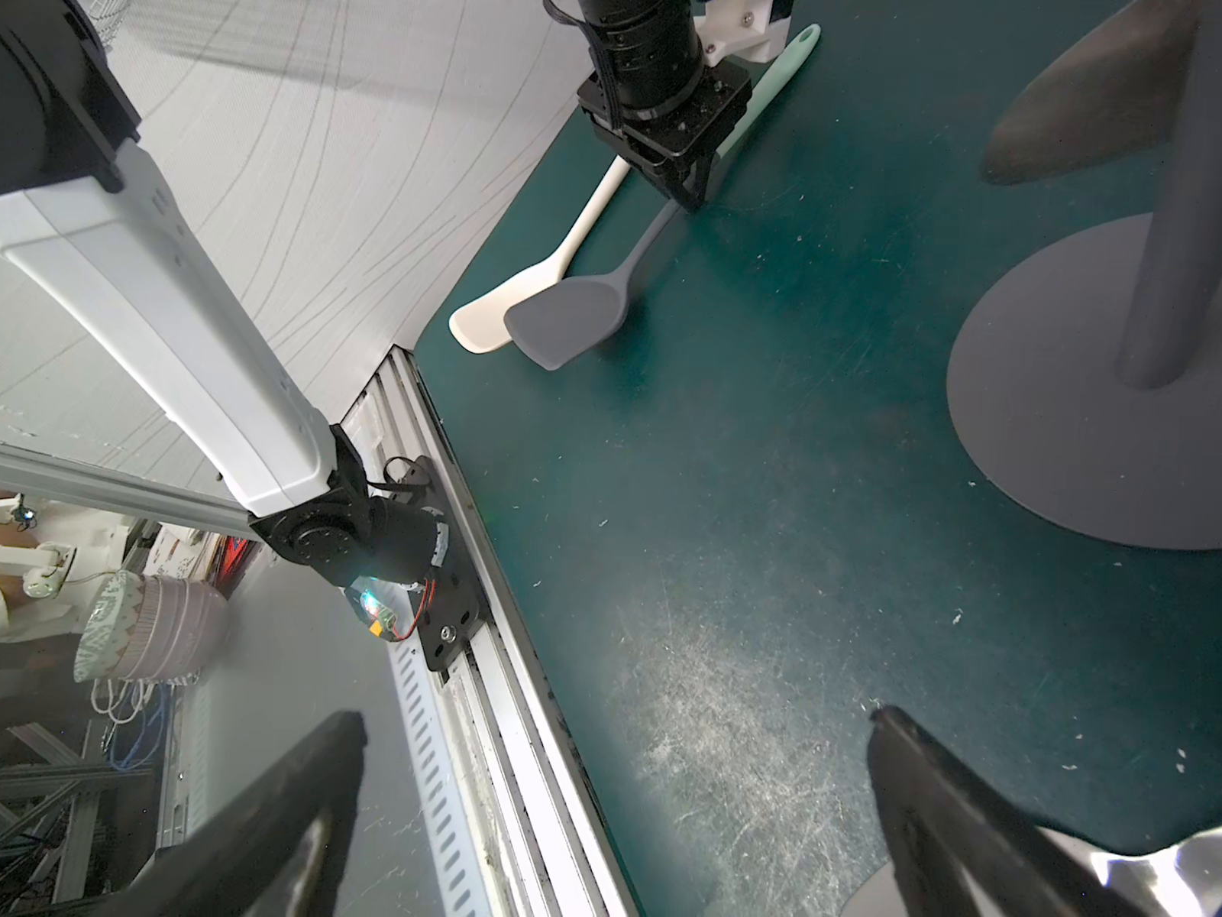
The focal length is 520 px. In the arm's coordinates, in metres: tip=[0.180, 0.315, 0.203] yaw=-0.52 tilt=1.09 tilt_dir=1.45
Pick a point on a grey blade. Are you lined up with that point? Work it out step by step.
Grey blade: at (1097, 109)
Spot straight below the gripper: (863, 747)
Error right in the picture ≈ 0.126 m
Error up in the picture ≈ 0.158 m
Picture right, in the arm's axes = (cos(yaw), sin(yaw)) = (cos(-0.52), sin(-0.52)) = (0.868, -0.497)
Picture up, in the arm's axes = (-sin(yaw), cos(yaw)) = (0.497, 0.868)
Move = error right × picture right + error up × picture up = 0.126 × (0.868, -0.497) + 0.158 × (0.497, 0.868) = (0.188, 0.075) m
New position = tip + move = (0.180, 0.315) + (0.188, 0.075) = (0.368, 0.390) m
Distance to move = √(0.188² + 0.075²) = 0.202 m
Lined up (within 0.02 m)? 0.202 ≥ 0.02, so no
